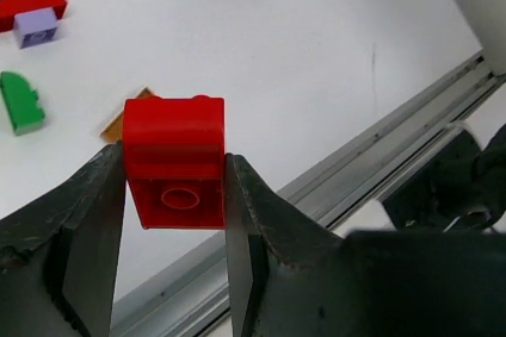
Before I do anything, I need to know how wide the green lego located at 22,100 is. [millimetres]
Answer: 25 millimetres
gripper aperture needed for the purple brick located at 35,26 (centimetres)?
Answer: 3.5 centimetres
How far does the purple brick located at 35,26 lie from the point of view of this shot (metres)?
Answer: 0.393 metres
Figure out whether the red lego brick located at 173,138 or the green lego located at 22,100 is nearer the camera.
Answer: the red lego brick
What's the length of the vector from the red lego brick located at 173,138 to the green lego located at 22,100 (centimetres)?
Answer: 25.9 centimetres
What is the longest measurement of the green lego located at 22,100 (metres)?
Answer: 0.049 metres
